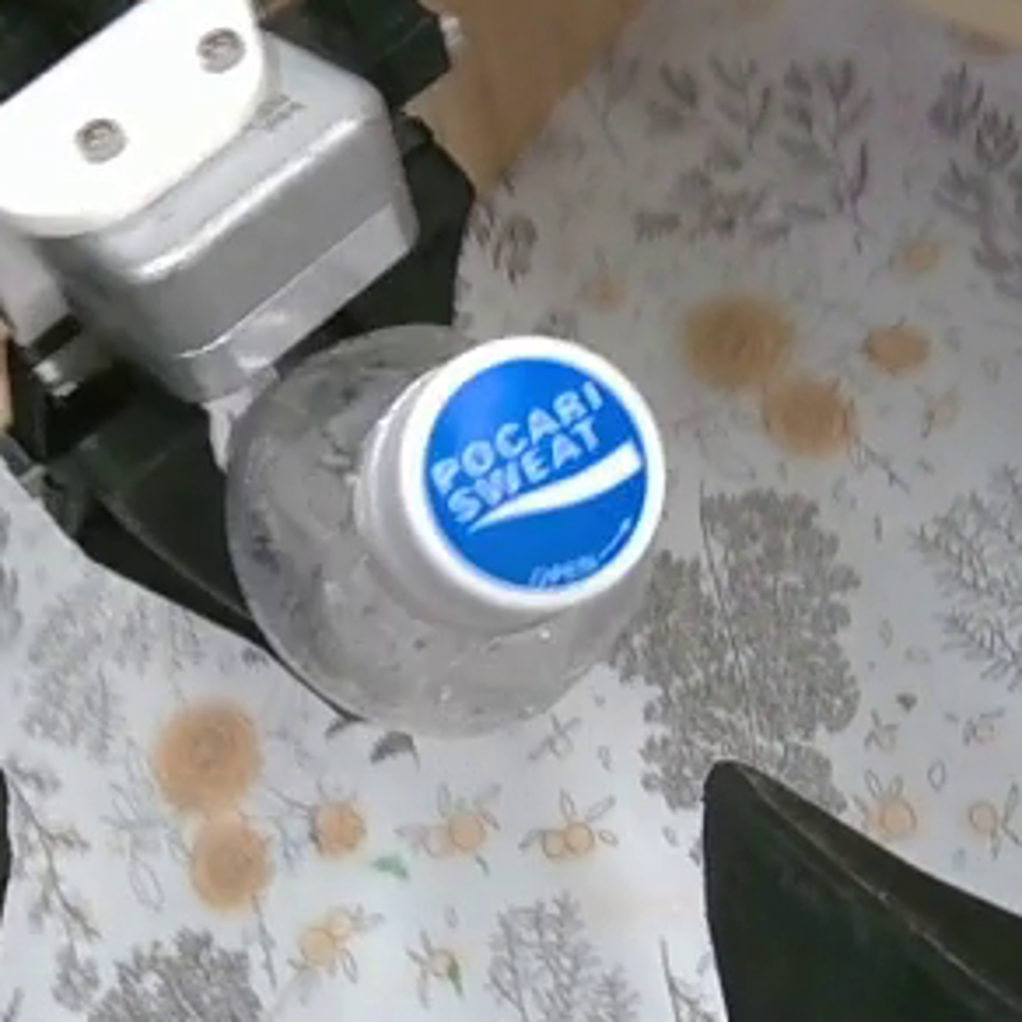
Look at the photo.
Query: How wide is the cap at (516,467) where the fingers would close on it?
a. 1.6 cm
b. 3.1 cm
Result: b.
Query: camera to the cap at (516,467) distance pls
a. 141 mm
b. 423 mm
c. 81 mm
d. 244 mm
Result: a.
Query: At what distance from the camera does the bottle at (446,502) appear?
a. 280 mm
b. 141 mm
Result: b.
